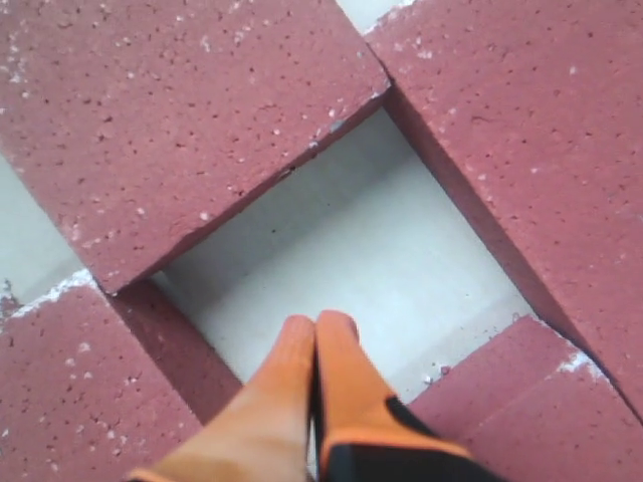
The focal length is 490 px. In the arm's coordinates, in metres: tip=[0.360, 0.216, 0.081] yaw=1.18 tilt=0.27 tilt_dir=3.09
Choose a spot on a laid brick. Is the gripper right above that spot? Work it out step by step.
Laid brick: pixel (527, 402)
Going straight down, the gripper lands at: (336, 271)
Gap right in the image ≈ 0.066 m
Gap up in the image ≈ -0.032 m
Image right, in the arm's axes = (cos(yaw), sin(yaw)) = (cos(1.18), sin(1.18)) = (0.381, 0.925)
Image up, in the arm's axes = (-sin(yaw), cos(yaw)) = (-0.925, 0.381)
Move = gap right × image right + gap up × image up = 0.066 × (0.381, 0.925) + (-0.032) × (-0.925, 0.381) = (0.055, 0.049) m
Target = tip + move = (0.360, 0.216) + (0.055, 0.049) = (0.415, 0.265) m
Length of the move = √(0.055² + 0.049²) = 0.074 m
Lined up (within 0.02 m)? 0.074 ≥ 0.02, so no
